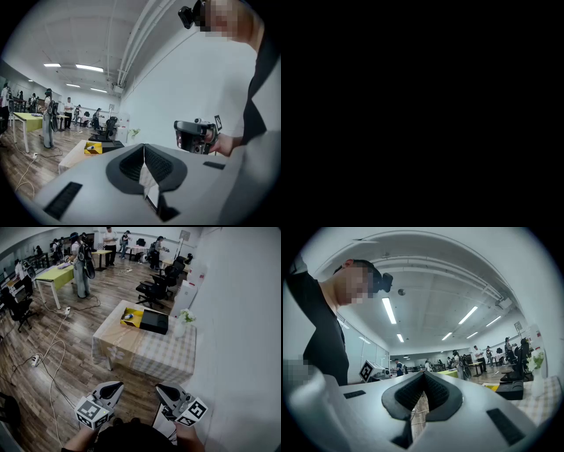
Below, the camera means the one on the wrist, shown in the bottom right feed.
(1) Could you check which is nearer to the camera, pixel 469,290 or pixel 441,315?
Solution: Pixel 469,290.
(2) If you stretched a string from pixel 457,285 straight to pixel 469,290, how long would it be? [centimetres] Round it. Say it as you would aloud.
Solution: Sixty-three centimetres.
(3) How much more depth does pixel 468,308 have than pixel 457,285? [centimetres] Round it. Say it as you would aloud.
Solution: One hundred eight centimetres.
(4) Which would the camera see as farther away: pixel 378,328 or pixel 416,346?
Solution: Pixel 416,346.
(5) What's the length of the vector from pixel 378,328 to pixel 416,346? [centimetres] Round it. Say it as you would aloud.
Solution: Three hundred twenty-four centimetres.
